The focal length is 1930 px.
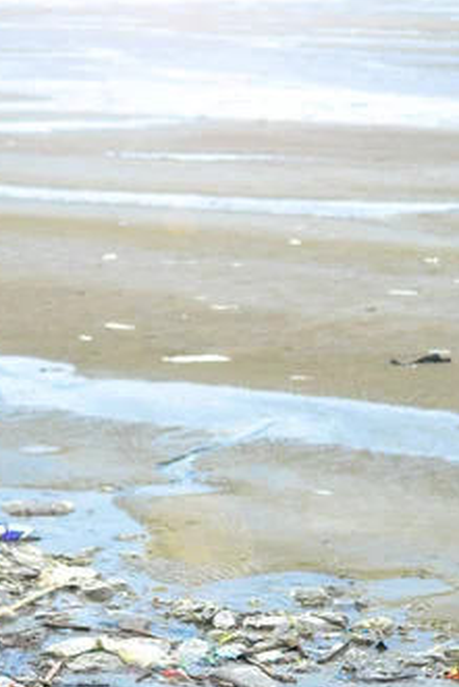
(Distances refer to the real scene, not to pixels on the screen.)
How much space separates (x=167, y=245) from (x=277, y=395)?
17.5 ft

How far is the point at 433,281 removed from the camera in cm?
1637

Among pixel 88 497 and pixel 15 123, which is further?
pixel 15 123

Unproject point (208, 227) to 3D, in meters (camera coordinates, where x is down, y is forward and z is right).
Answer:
(-1.15, 18.99, -0.20)

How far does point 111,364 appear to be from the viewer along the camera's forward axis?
44.7 ft

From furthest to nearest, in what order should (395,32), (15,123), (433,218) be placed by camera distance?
(395,32) > (15,123) > (433,218)

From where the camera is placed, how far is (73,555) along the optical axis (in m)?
9.44

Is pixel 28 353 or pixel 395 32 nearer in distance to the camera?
pixel 28 353

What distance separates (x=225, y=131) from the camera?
2666 cm

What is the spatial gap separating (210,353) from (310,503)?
3.58 m

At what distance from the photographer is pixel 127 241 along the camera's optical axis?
1822cm

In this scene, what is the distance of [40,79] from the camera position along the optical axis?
3419cm

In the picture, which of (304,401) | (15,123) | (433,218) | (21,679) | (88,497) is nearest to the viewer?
(21,679)

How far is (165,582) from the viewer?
906cm

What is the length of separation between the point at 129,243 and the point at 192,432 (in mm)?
6448

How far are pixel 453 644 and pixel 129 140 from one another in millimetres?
17986

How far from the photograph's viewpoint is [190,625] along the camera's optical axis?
8.44 m

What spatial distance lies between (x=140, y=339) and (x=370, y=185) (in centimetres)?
812

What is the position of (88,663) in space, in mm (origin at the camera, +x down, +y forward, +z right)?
(1299, 7840, -574)

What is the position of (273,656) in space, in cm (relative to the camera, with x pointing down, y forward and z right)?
(129, 794, 18)

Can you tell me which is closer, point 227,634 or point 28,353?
point 227,634

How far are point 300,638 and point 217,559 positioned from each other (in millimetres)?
1292

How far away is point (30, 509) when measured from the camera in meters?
10.2
